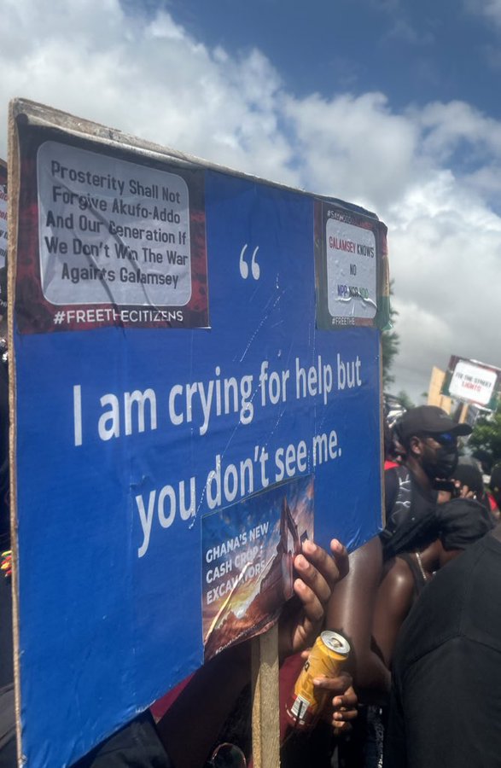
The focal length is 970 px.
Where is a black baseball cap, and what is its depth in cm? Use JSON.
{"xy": [428, 423], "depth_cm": 353.9}
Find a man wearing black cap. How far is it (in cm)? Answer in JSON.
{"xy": [419, 475], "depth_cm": 350.7}
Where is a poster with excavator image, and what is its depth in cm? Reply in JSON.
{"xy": [252, 561], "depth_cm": 155.5}
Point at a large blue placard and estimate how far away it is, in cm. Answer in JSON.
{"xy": [171, 411], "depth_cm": 139.9}
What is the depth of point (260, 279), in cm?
157.1
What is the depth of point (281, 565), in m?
1.63
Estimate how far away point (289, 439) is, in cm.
164.5
